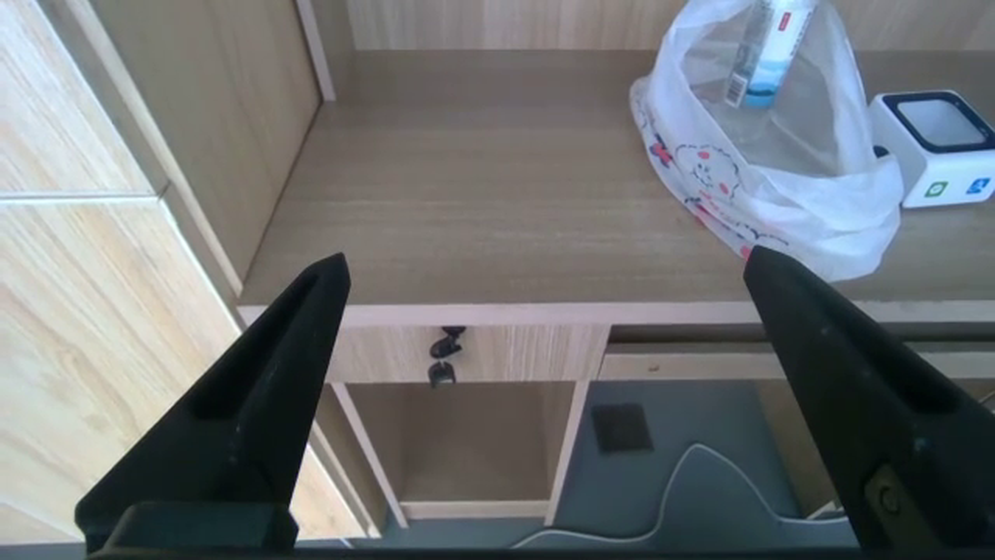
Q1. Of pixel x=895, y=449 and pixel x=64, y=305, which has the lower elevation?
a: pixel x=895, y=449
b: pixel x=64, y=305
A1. b

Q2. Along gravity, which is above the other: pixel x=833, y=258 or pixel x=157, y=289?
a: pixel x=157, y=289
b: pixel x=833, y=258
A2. b

